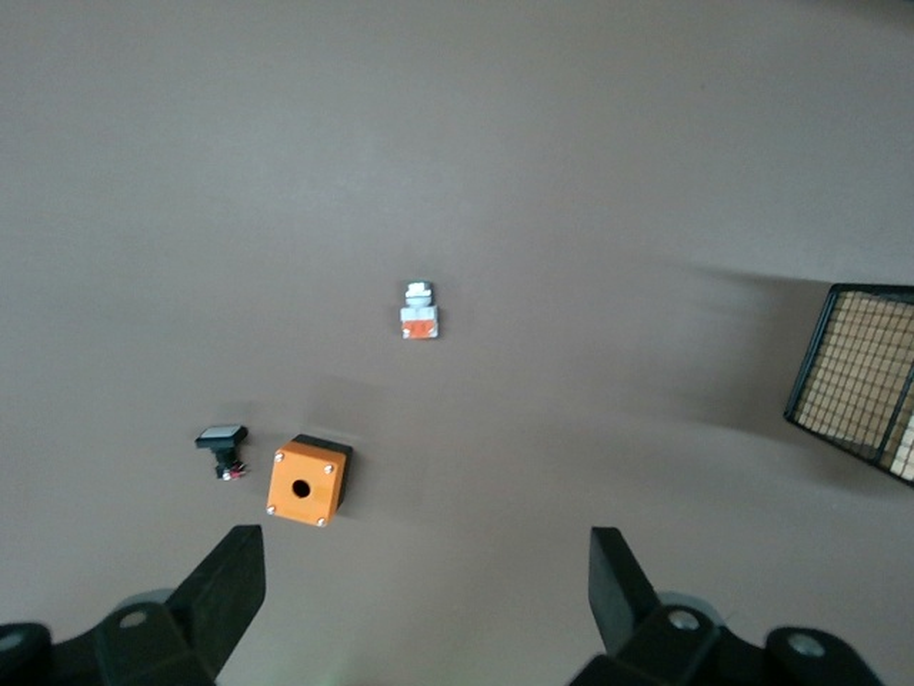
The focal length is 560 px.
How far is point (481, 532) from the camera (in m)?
0.669
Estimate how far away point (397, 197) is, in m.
0.622
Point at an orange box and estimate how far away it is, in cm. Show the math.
Position in the image: (309, 479)
Opposite edges: (300, 521), (316, 438)
Span in pixels = √((316 − 300)² + (521 − 438)²) = 85 px
Real span ≈ 9.6 cm
Depth = focal length × real span ÷ span in pixels = 560 × 9.6 ÷ 85 = 63.2 cm
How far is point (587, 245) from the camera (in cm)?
61.0
